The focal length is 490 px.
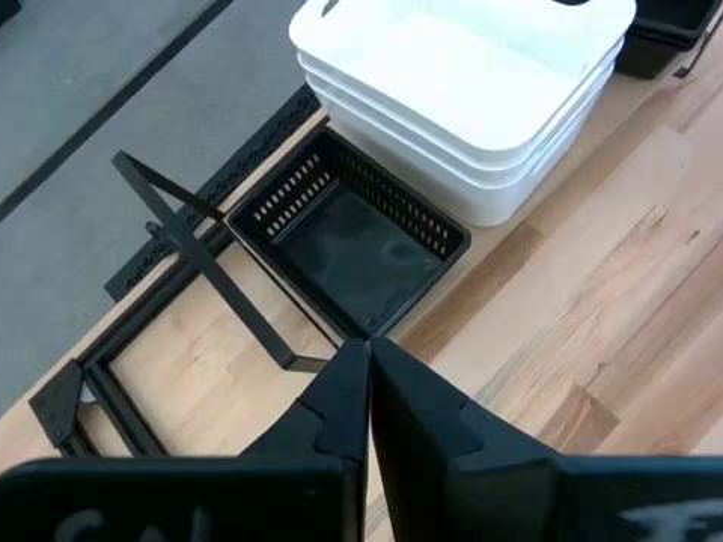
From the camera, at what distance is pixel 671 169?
45.0cm

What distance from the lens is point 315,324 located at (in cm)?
44.4

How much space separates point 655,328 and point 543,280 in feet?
0.300

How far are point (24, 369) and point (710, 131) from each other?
1.766 metres

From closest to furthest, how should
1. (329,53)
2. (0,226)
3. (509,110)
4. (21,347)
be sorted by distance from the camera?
(509,110)
(329,53)
(21,347)
(0,226)

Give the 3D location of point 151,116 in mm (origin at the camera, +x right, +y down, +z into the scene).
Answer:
(-764, -561, 1709)

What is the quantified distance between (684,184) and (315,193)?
12.67 inches

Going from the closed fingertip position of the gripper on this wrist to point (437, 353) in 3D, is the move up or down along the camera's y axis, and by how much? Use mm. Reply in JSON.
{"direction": "down", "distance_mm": 51}

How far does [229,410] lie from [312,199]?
0.212m

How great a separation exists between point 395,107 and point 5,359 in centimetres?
170.9

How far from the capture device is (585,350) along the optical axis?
41.2 centimetres

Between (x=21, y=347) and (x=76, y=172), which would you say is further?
(x=76, y=172)

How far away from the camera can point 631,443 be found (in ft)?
1.259

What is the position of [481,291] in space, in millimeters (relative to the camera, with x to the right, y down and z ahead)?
(105, 18, 443)

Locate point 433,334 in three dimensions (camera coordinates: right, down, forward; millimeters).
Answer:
(62, 57, 437)

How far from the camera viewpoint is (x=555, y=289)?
43.2cm

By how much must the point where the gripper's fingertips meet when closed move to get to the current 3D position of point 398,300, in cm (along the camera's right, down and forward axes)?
(3.1, 0.6, 32.2)

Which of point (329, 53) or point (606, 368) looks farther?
point (606, 368)

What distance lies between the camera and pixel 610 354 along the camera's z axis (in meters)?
0.407

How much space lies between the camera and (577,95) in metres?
0.311

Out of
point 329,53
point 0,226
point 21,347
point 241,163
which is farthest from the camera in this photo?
point 0,226

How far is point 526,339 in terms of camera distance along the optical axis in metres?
0.422

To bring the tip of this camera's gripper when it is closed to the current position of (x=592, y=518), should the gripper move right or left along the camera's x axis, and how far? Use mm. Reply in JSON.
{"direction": "right", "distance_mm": 17}

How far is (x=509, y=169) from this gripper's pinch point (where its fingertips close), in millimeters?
246

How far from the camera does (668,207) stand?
43.9cm

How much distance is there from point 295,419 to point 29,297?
1857 mm

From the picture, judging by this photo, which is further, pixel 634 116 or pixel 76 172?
pixel 76 172
